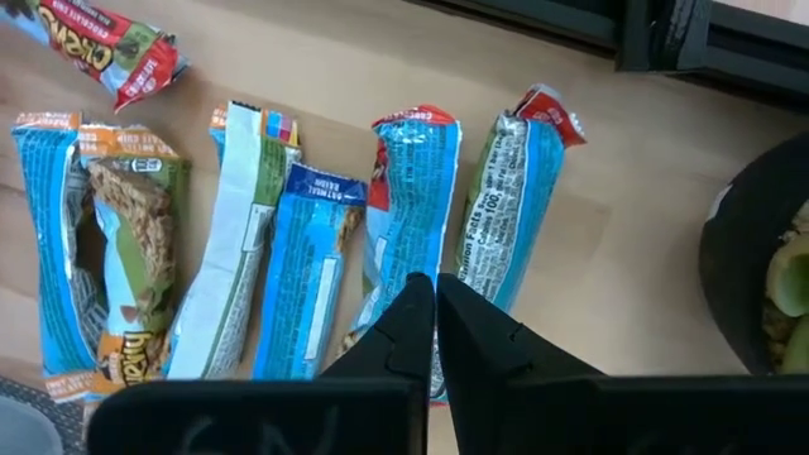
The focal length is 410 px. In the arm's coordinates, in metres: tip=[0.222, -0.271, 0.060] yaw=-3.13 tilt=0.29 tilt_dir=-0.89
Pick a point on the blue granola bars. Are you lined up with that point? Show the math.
Blue granola bars: at (411, 216)
Where the gripper would land: (453, 256)
Gap right in the image ~ -0.016 m
Gap up in the image ~ 0.016 m
Image right, in the arm's axes = (cos(yaw), sin(yaw)) = (cos(-3.13), sin(-3.13)) = (-1.000, -0.012)
Image up, in the arm's axes = (-sin(yaw), cos(yaw)) = (0.012, -1.000)
Move = gap right * image right + gap up * image up = -0.016 * (-1.000, -0.012) + 0.016 * (0.012, -1.000) = (0.016, -0.016) m
Target = tip + move = (0.222, -0.271) + (0.016, -0.016) = (0.238, -0.287) m
Length of the move = sqrt(0.016**2 + (-0.016)**2) = 0.023 m
Lined up (within 0.02 m)? 0.023 >= 0.02, so no
